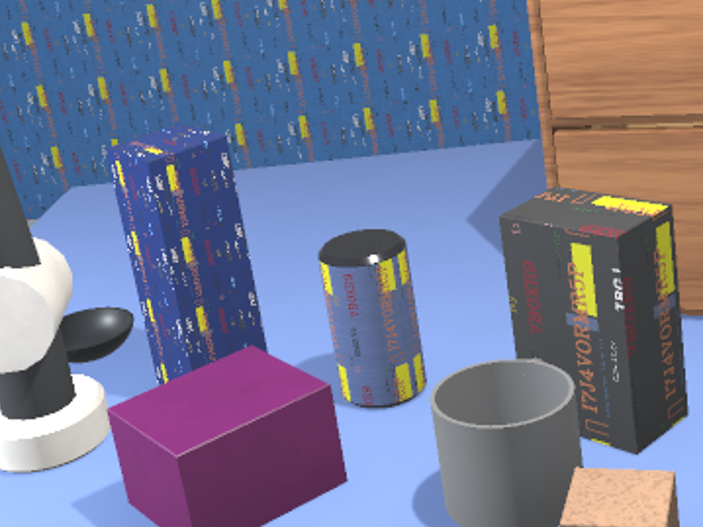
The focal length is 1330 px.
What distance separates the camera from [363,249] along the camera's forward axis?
38.14 inches

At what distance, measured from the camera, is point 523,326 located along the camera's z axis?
918 millimetres

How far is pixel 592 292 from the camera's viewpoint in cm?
86.2

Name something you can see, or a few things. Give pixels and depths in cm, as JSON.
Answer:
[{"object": "mug", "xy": [514, 459], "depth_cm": 80.2}, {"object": "box", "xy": [621, 526], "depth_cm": 74.9}]

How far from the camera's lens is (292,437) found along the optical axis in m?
0.872

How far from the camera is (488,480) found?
81.1 cm

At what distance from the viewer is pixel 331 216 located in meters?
1.414

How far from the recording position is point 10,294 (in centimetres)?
93.9

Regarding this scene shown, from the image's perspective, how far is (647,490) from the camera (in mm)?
778

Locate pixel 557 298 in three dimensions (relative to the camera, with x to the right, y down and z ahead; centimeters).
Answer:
(13.6, 2.3, 88.6)
